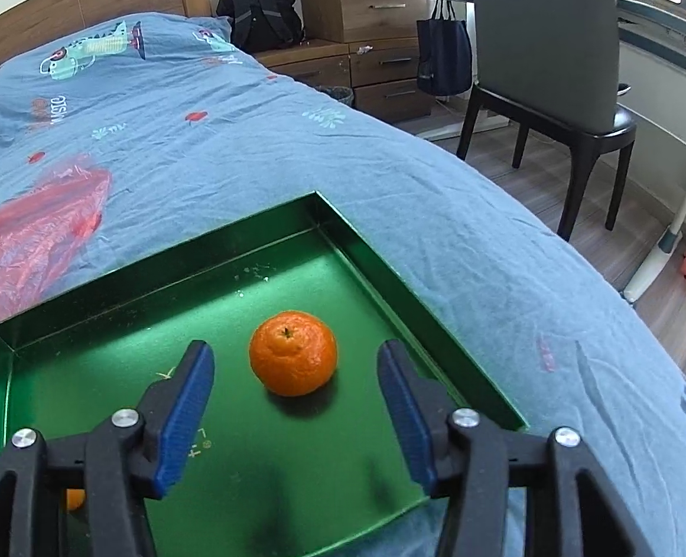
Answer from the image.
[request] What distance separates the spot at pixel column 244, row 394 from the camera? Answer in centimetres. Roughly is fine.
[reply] It's 19 cm away.
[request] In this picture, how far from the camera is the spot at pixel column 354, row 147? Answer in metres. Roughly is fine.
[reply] The spot at pixel column 354, row 147 sits about 0.39 m away.
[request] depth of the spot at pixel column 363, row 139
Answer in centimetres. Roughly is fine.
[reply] 41 cm or so.
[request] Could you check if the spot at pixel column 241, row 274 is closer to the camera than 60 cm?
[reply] yes
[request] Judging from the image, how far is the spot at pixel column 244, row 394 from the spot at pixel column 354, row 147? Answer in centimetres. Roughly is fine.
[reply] It's about 30 cm.
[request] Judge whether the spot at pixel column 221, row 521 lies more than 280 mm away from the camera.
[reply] no
